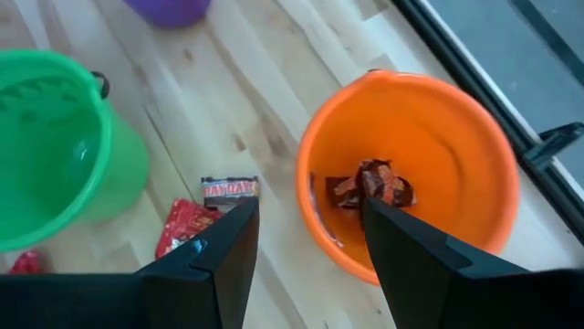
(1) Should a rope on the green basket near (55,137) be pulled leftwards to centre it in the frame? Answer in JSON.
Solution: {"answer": "no"}
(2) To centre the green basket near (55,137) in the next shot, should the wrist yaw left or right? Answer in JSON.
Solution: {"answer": "left"}
